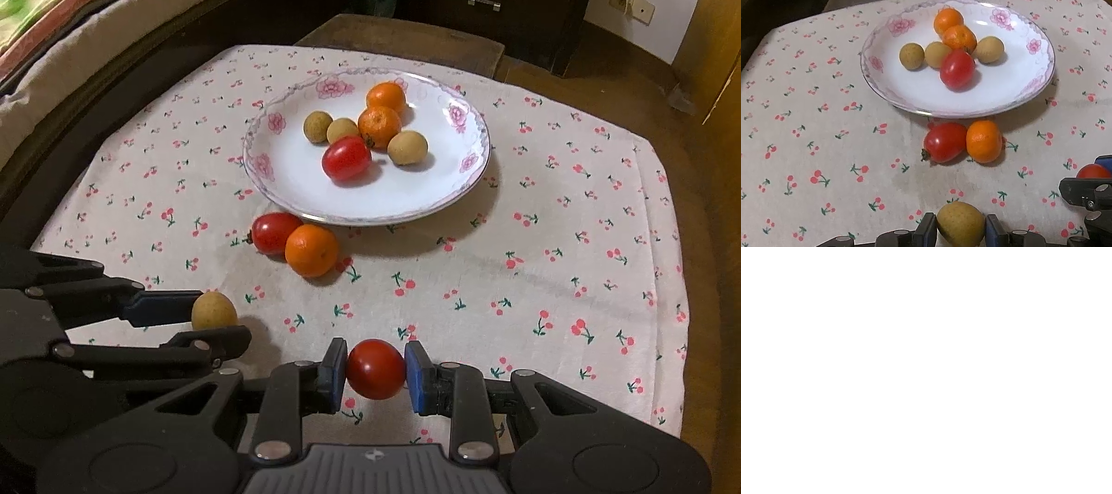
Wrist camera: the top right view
What would you say the width of the longan at 960,229 is? Use a full sentence.

A grasp on the longan at 960,229 requires a jaw opening of about 1.2 inches.

Report the depth value at the plate at 907,92. Use a full sentence.

The photo places the plate at 907,92 at a depth of 9.3 inches.

Not the pixel distance, the real one: how far is the longan at 960,229 from the plate at 907,92? Use a full sentence.

distance from the longan at 960,229 to the plate at 907,92 is roughly 5.6 inches

